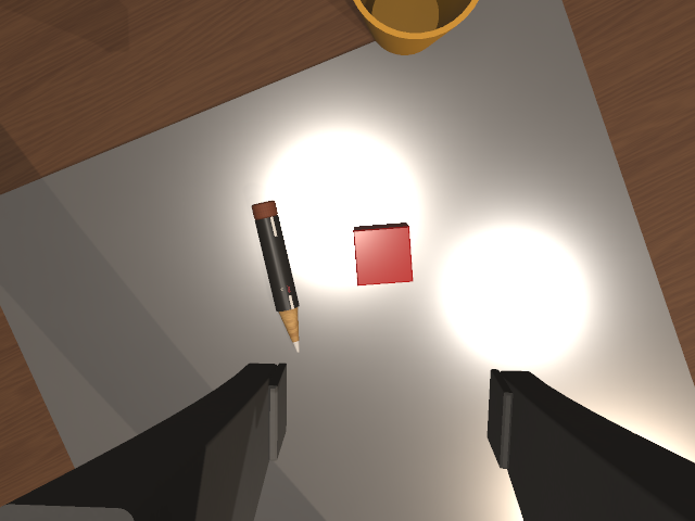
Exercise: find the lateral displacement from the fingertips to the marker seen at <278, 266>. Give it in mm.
65 millimetres to the left

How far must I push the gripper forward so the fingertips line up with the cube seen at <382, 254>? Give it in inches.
11.4 inches

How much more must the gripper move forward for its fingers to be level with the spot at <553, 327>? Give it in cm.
32.4 centimetres

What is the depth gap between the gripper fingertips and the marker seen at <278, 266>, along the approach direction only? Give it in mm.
308 millimetres

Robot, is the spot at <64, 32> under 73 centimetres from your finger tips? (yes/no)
yes

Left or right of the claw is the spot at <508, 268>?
right

